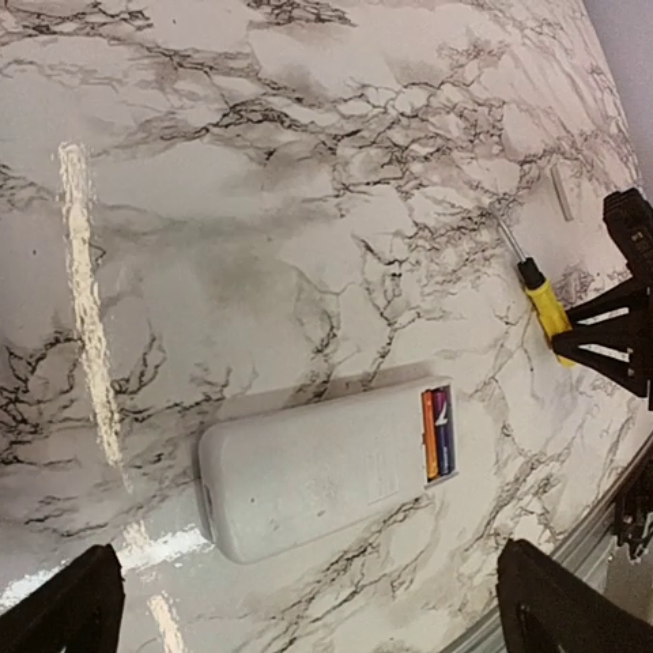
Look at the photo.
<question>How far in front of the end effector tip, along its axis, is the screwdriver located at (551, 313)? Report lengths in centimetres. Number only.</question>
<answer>21</answer>
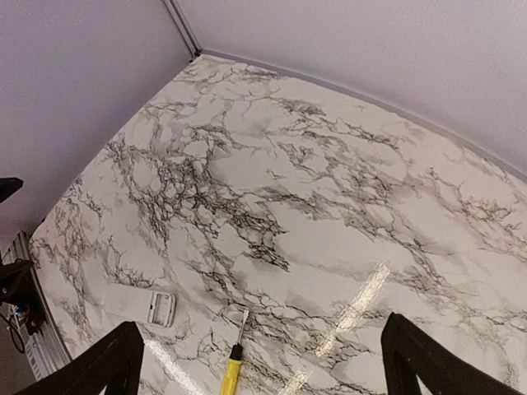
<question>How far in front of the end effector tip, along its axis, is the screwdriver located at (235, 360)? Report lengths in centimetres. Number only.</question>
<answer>13</answer>
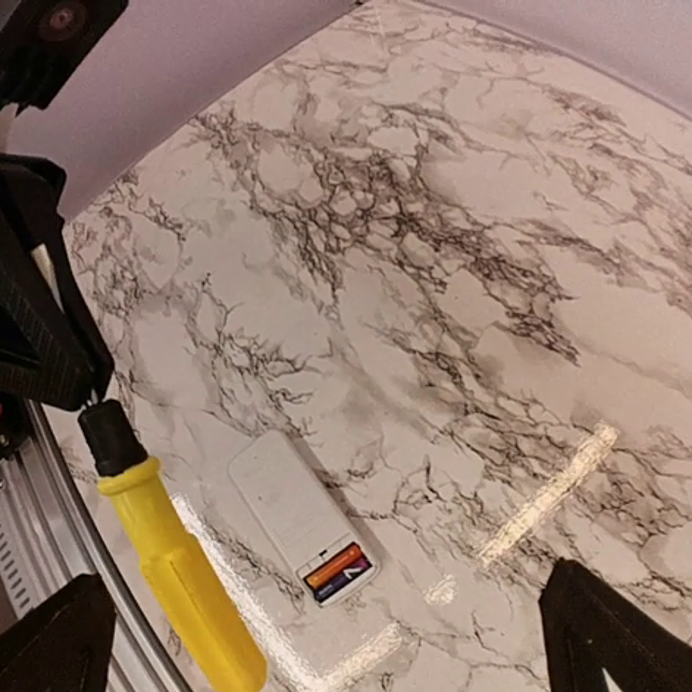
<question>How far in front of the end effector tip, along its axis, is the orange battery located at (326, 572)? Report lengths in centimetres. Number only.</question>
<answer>16</answer>
